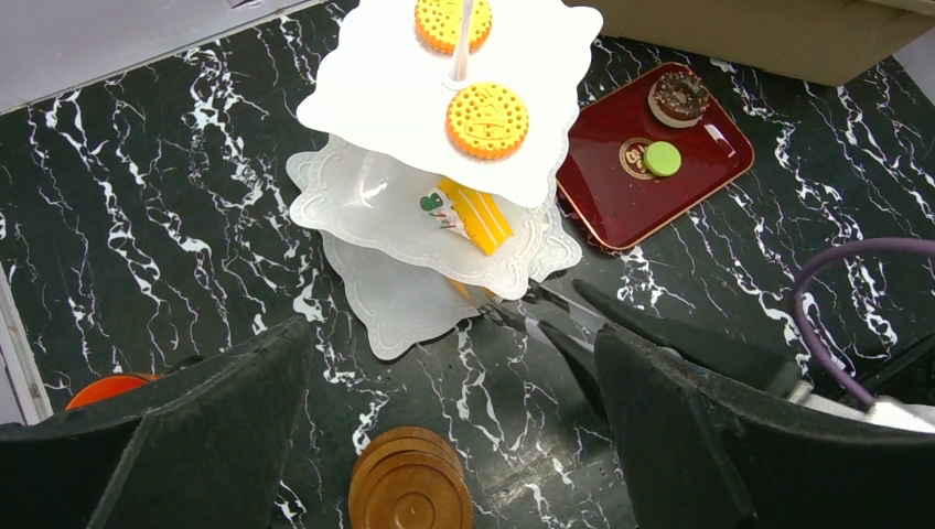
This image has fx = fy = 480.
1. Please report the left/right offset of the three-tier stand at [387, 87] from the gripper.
left: 3.9 cm
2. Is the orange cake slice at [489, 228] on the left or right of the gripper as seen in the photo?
right
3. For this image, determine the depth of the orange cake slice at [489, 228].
38.2 cm
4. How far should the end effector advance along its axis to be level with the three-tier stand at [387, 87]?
17.3 cm
